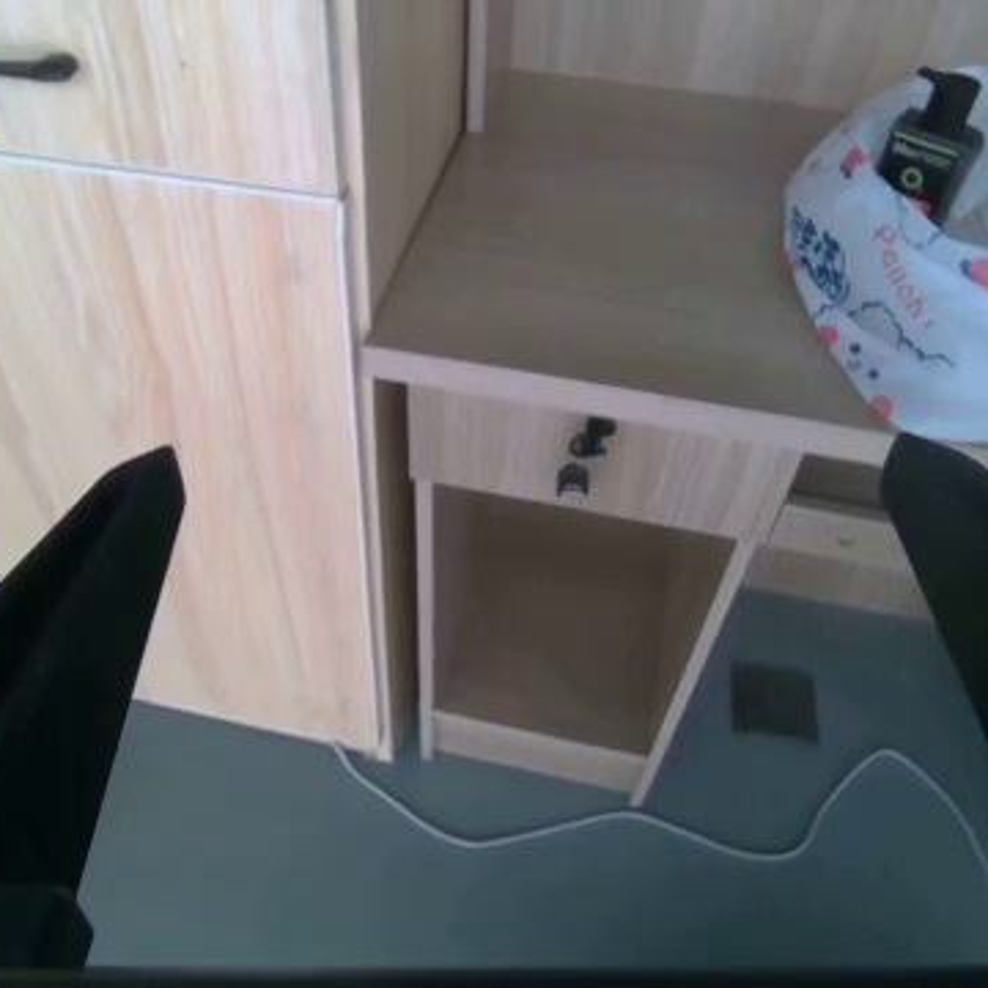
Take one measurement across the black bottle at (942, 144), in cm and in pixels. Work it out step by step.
Physical size ≈ 5.7 cm
Edge pixels: (895, 123), (972, 158)
Size in the image = √((972 − 895)² + (158 − 123)²) = 85 px
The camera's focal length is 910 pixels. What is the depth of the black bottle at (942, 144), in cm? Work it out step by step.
Depth = focal length × physical size ÷ size in the image = 910 × 5.7 ÷ 85 = 61.0 cm
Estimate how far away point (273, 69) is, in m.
0.478
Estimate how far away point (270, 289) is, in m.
0.587
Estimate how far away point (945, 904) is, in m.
1.023
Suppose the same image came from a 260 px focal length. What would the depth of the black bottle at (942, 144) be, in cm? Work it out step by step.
Depth = focal length × physical size ÷ size in the image = 260 × 5.7 ÷ 85 = 17.4 cm
